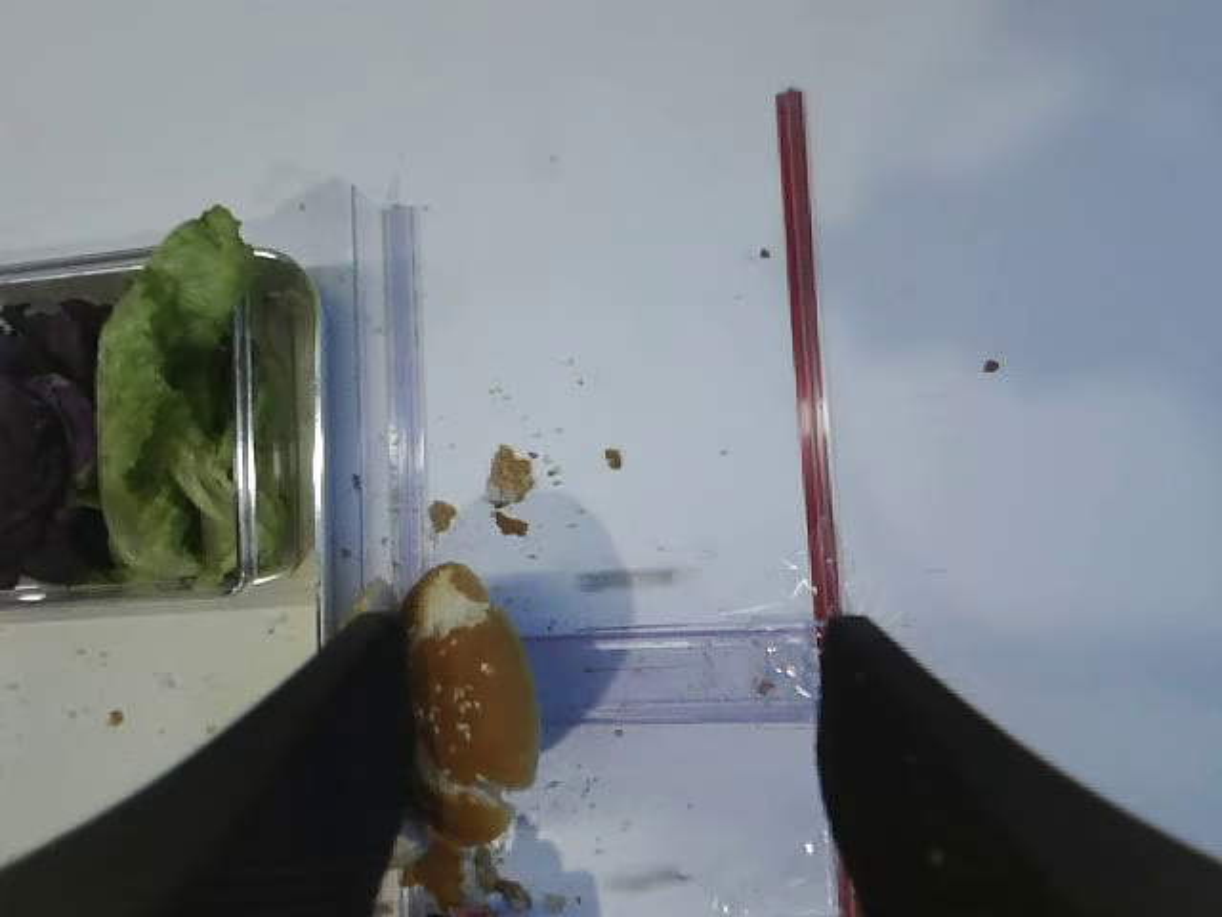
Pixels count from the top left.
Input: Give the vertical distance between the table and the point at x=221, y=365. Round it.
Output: Its height is 4 centimetres.
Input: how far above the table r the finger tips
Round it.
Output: I'd estimate 25 centimetres.
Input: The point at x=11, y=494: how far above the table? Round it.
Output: Its height is 4 centimetres.
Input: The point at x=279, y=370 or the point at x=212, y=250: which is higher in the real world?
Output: The point at x=212, y=250 is higher.
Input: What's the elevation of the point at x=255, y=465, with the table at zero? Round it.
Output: It's 4 centimetres up.
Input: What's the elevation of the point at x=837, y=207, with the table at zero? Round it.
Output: Its height is 0 centimetres.
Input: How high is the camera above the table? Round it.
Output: It's 37 centimetres up.
